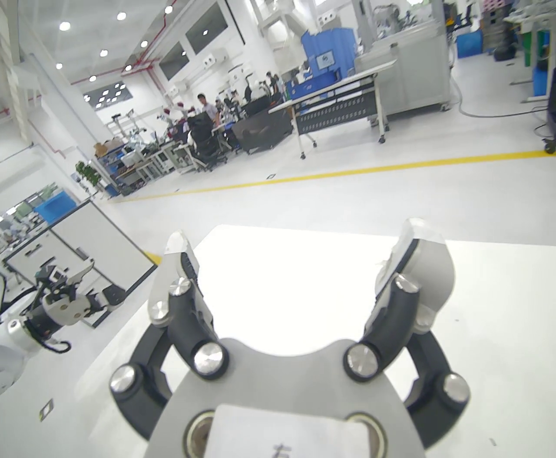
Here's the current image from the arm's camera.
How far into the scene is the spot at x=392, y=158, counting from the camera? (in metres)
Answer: About 2.101 metres from the camera.
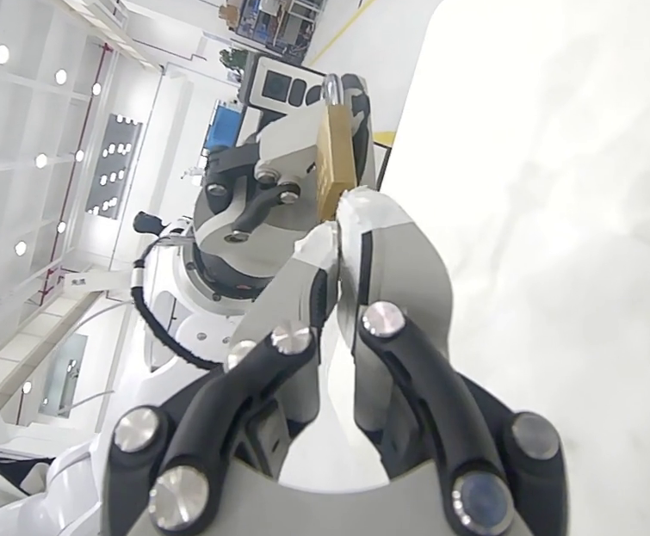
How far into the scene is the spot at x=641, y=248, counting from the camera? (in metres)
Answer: About 0.221 metres from the camera.
